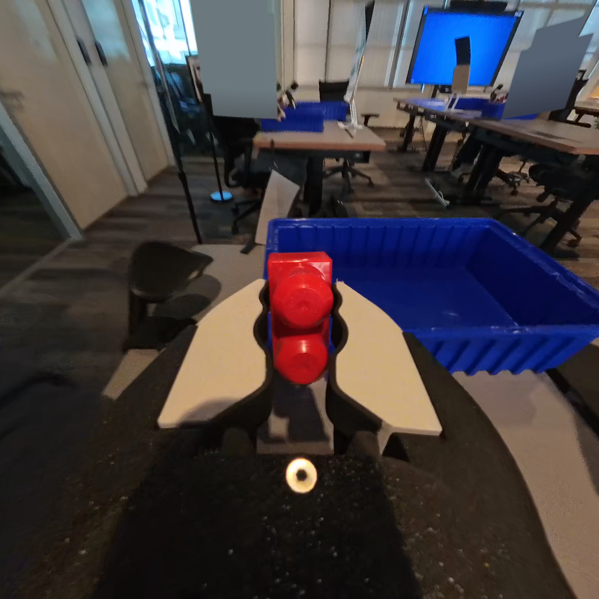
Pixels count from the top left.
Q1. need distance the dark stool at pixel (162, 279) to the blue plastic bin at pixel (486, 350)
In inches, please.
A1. 16.9 inches

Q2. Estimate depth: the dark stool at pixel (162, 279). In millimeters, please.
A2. 350 millimeters

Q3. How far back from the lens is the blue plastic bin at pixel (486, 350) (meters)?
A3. 0.304 meters

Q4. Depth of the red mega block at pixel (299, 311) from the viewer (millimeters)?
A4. 106 millimeters

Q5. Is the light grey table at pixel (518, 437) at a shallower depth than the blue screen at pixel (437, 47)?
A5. yes

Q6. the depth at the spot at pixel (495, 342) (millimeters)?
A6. 289 millimeters

